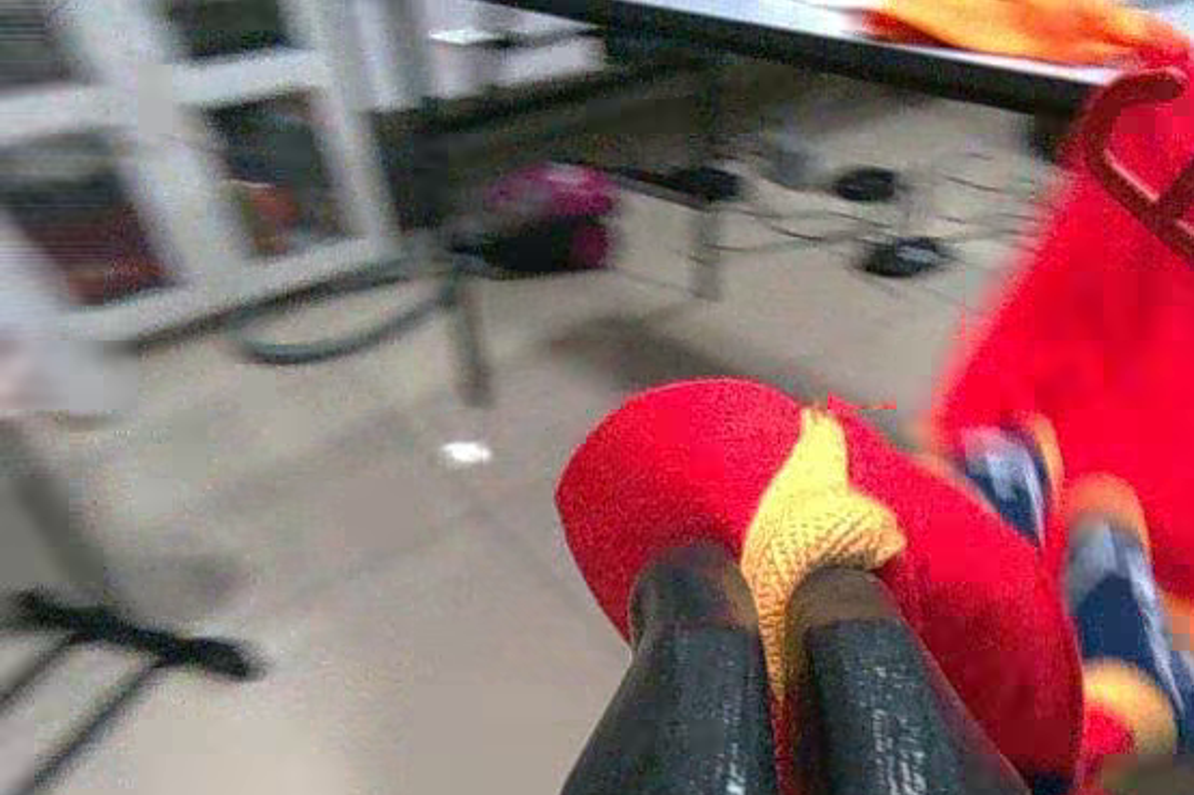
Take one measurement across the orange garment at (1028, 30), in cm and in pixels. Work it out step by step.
Physical span: about 19.8 cm
Opposite edges: (878, 30), (1175, 30)
Span in pixels = 1175 - 878 = 297 px
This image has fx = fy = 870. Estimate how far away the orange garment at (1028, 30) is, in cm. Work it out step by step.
Depth = focal length * physical span / span in pixels = 870 * 19.8 / 297 = 58.0 cm
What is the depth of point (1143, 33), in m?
0.54
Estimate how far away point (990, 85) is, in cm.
57.6
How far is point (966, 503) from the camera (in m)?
0.12
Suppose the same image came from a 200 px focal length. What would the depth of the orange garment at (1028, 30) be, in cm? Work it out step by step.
Depth = focal length * physical span / span in pixels = 200 * 19.8 / 297 = 13.3 cm
